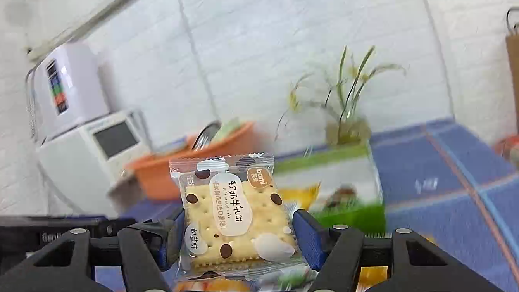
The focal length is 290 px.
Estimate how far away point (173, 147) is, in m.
0.760
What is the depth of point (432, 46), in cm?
58.5
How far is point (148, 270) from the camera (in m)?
0.066
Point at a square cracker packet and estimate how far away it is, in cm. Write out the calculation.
Position in the image: (237, 218)
Endpoints: (185, 216), (282, 205)
Apparent size = √((282 − 185)² + (216 − 205)²) = 98 px
Actual size ≈ 4.5 cm
Depth = focal length × actual size ÷ apparent size = 290 × 4.5 ÷ 98 = 13.3 cm
